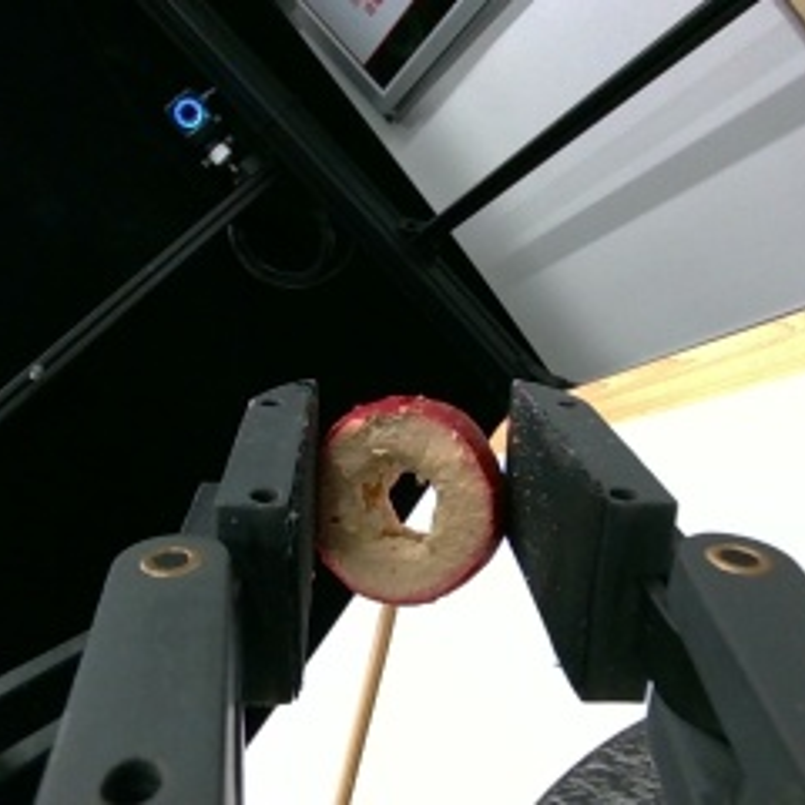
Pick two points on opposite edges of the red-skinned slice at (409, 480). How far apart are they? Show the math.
True size ≈ 3.1 cm
Edge pixels: (409, 397), (409, 602)
Size in pixels = 602 − 397 = 205 px
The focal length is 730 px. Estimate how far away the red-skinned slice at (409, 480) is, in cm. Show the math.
Depth = focal length × true size ÷ size in pixels = 730 × 3.1 ÷ 205 = 11.0 cm
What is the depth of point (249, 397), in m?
1.467
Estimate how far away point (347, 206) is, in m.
1.529
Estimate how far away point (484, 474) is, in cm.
11.0
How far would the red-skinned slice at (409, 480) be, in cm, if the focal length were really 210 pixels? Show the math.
Depth = focal length × true size ÷ size in pixels = 210 × 3.1 ÷ 205 = 3.2 cm
